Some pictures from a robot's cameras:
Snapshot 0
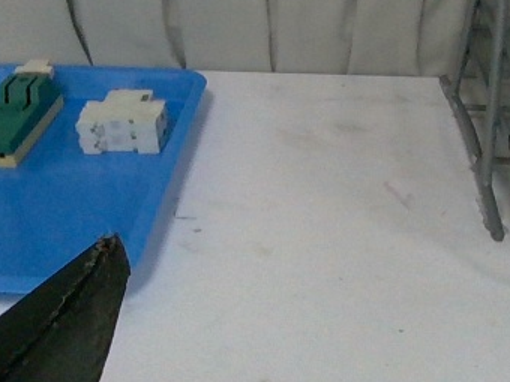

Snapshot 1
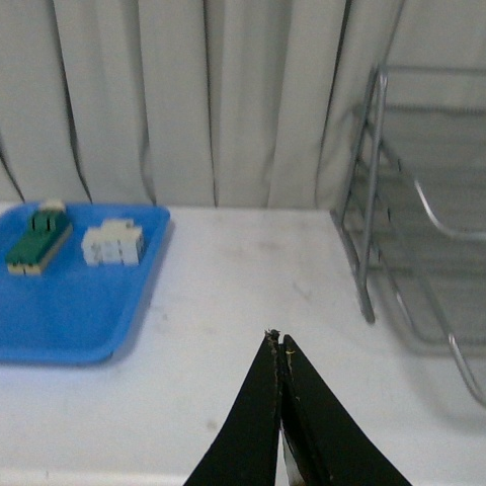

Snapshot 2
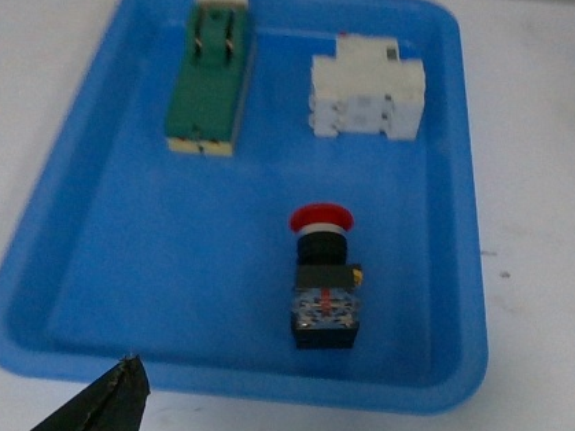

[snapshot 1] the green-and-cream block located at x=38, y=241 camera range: 23 inches
